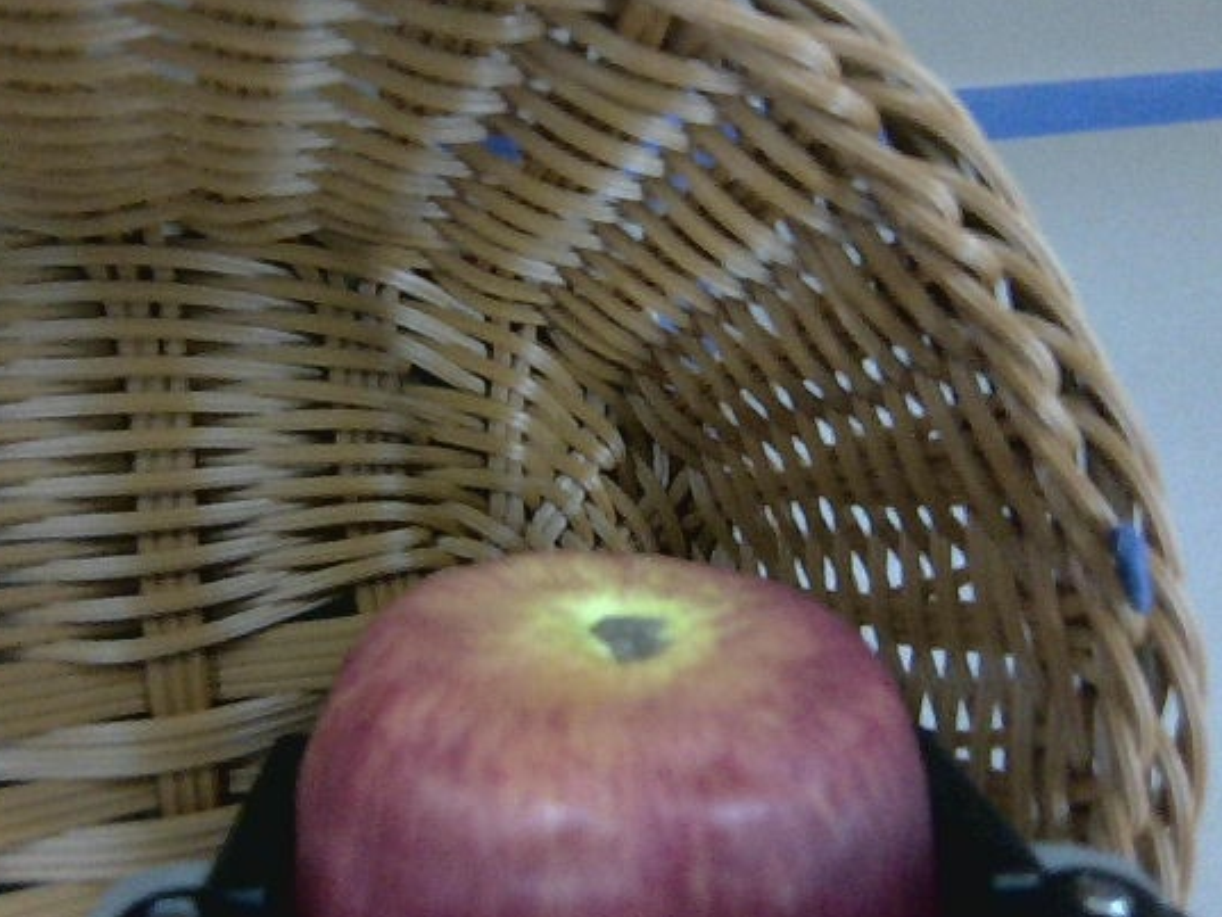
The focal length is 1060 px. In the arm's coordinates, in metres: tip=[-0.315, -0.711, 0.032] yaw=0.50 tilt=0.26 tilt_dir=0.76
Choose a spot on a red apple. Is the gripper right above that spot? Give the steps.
Red apple: at (620, 749)
Where the gripper would land: (562, 726)
Offset right in the image ≈ -0.012 m (measured in the arm's xy plane; from this camera angle, the point appears right of the landing spot)
Offset up in the image ≈ 0.020 m (measured in the arm's xy plane; from this camera angle, the point appears below the landing spot)
Image right, in the arm's axes = (cos(yaw), sin(yaw)) = (cos(0.50), sin(0.50)) = (0.878, 0.479)
Image up, in the arm's axes = (-sin(yaw), cos(yaw)) = (-0.479, 0.878)
Move = offset right × image right + offset up × image up = -0.012 × (0.878, 0.479) + 0.020 × (-0.479, 0.878) = (-0.020, 0.012) m
Target = tip + move = (-0.315, -0.711) + (-0.020, 0.012) = (-0.335, -0.699) m
Length of the move = √((-0.020)² + 0.012²) = 0.023 m
Lined up (within 0.02 m)? 0.023 ≥ 0.02, so no
